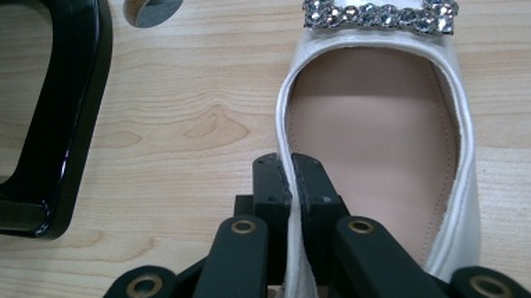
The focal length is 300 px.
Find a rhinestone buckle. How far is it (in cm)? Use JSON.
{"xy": [430, 20], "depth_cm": 10.6}
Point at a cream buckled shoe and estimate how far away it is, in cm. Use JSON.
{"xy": [373, 115], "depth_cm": 14.9}
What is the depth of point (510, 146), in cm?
13.0
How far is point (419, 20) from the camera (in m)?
0.11
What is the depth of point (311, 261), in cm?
8.2
